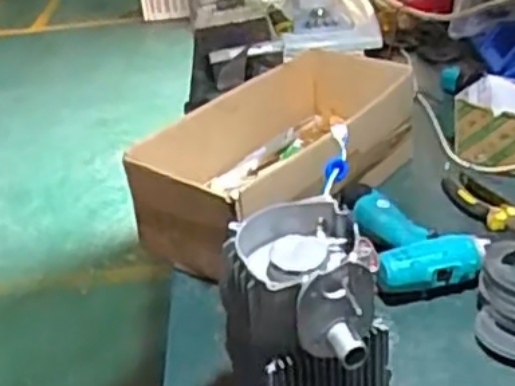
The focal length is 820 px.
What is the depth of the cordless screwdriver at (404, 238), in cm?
102.4
